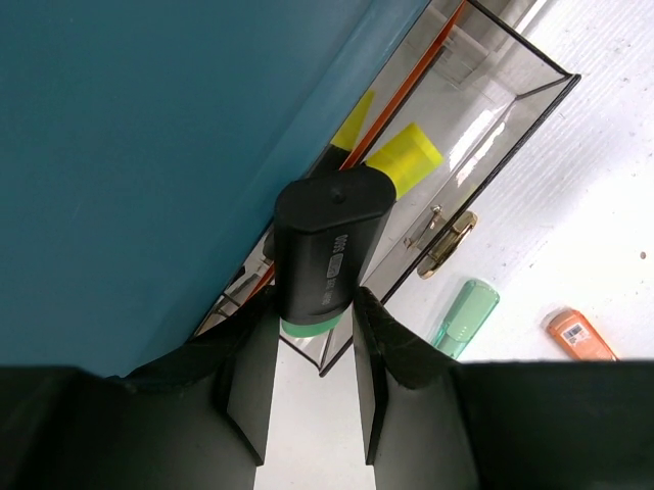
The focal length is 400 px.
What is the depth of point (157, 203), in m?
0.085
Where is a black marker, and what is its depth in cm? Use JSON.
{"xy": [329, 246], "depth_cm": 9.3}
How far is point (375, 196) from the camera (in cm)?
8.8
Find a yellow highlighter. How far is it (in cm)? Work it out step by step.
Location: (408, 157)
Opposite edges: (388, 141), (421, 181)
Size in pixels = sqrt((421 - 388)^2 + (181 - 141)^2) = 52 px
True size ≈ 2.7 cm
Depth = focal length * true size / size in pixels = 400 * 2.7 / 52 = 20.8 cm
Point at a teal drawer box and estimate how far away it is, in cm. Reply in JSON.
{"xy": [124, 153], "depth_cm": 8.3}
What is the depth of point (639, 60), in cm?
26.6
